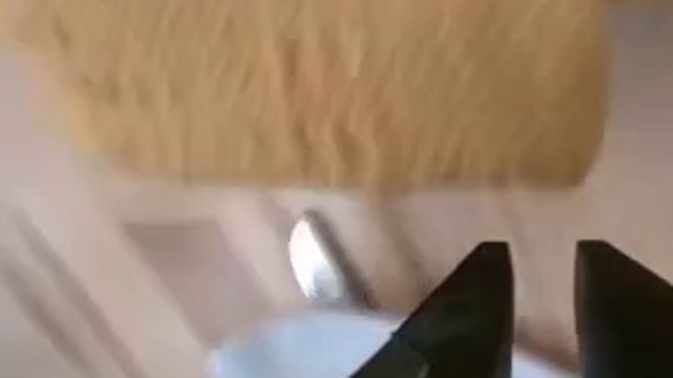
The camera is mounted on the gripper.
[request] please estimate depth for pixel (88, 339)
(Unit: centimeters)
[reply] 30.5 centimeters
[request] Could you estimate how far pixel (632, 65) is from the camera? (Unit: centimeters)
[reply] 12.2 centimeters
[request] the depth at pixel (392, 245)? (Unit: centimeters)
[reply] 18.4 centimeters
